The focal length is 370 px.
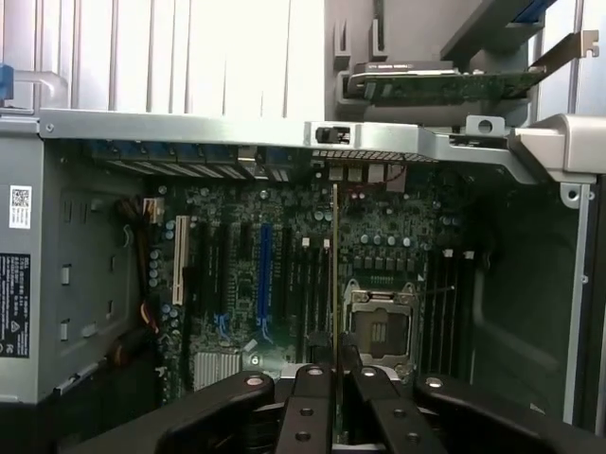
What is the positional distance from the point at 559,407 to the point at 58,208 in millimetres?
349

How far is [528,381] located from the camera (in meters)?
0.277

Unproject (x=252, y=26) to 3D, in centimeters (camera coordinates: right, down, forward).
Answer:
(-5.1, -20.9, 37.8)

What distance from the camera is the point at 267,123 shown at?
219mm

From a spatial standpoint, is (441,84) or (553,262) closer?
(553,262)

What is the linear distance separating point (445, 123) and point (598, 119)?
0.170 meters

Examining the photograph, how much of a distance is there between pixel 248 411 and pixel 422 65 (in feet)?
0.994

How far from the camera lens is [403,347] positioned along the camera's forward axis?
1.219 feet

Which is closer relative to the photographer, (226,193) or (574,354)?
(574,354)

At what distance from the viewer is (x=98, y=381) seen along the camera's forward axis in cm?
27.5

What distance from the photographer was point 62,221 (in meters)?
0.246

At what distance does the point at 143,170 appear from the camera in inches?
12.88

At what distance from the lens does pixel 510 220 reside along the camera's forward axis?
31.6cm

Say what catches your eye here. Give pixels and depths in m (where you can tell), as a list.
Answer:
- ram (333,266)
- empty processor socket (379,326): 0.371 m

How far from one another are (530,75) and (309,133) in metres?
0.213

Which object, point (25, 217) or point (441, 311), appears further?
point (441, 311)

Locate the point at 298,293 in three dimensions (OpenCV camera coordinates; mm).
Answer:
(-3, 62, 373)

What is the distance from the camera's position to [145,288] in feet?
1.195
